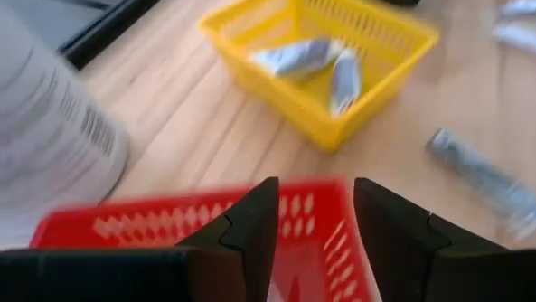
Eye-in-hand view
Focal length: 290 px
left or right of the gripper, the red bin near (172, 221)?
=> left
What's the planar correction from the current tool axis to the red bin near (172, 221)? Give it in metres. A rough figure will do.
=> left by 0.07 metres / down by 0.04 metres
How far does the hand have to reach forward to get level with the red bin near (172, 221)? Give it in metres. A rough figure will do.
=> 0.03 metres
